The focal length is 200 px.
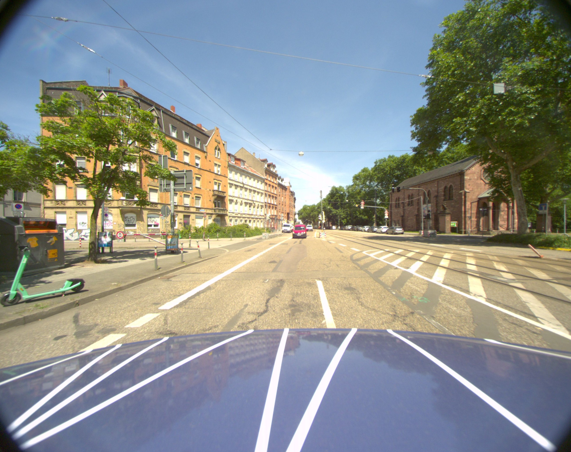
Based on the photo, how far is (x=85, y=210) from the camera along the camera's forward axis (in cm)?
2439

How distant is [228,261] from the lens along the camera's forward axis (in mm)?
10303

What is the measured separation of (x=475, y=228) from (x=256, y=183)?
143ft

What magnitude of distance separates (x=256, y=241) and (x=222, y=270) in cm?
1352

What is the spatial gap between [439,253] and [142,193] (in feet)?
48.6

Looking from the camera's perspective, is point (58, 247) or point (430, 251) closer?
point (58, 247)

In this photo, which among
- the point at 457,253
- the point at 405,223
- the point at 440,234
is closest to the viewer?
the point at 457,253

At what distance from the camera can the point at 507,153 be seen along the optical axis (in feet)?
55.3

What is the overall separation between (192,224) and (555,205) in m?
86.5

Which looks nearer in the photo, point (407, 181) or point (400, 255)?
point (400, 255)

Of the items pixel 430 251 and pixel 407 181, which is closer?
pixel 430 251

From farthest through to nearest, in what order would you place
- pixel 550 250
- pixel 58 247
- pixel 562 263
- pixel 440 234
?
pixel 440 234
pixel 550 250
pixel 562 263
pixel 58 247

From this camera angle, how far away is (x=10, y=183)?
24.8ft

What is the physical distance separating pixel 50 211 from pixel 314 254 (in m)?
33.0

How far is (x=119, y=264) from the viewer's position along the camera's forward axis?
8.77m

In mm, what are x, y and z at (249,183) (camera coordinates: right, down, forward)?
(-9004, -10772, 48556)

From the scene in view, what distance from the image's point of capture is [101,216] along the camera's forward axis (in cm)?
2445

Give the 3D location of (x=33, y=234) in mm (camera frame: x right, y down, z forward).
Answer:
(-8060, 182, 6381)

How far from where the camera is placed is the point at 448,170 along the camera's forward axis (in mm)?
33486

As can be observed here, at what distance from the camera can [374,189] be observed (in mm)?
62735

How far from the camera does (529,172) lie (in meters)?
20.3

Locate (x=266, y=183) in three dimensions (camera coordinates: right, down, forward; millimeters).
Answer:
(-5786, -12600, 56004)

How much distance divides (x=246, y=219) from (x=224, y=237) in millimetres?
22016
